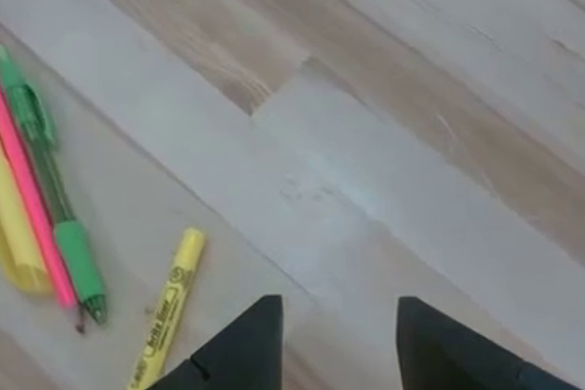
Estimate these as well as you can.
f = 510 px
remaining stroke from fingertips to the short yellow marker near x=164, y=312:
8.4 centimeters.
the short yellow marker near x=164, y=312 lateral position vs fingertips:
6.2 centimeters left.
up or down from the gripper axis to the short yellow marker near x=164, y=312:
Down.
